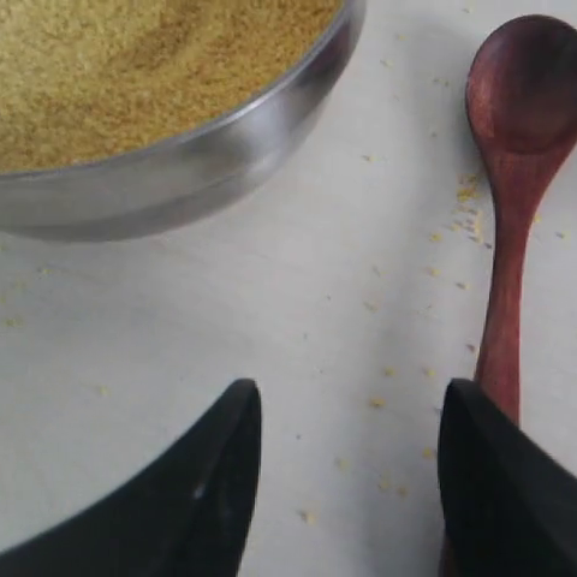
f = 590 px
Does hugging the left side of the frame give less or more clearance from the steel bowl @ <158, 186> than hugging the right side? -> Less
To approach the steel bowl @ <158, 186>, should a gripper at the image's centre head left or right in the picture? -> Left
